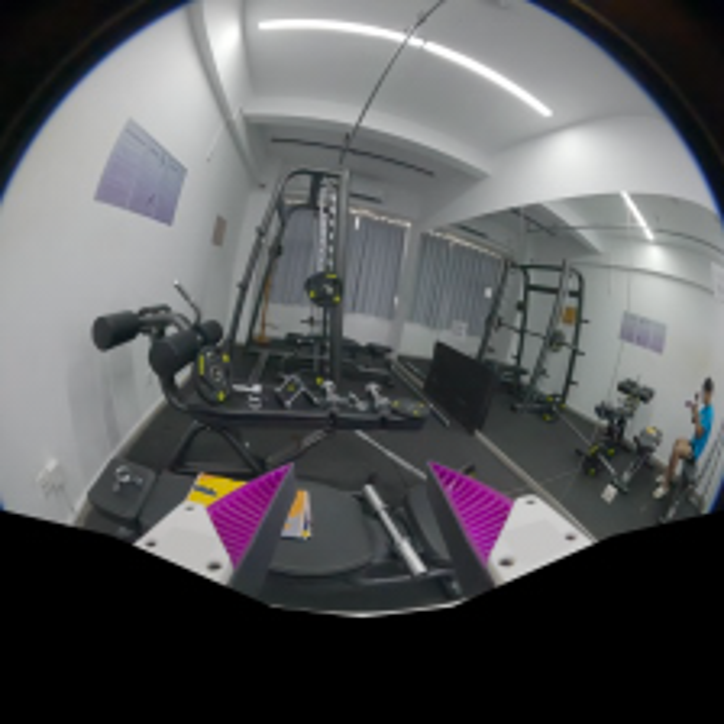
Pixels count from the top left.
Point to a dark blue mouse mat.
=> no dark blue mouse mat in view
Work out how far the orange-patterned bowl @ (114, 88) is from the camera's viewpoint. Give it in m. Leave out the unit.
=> orange-patterned bowl not visible
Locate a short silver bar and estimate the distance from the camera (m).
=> (408, 557), 0.65m
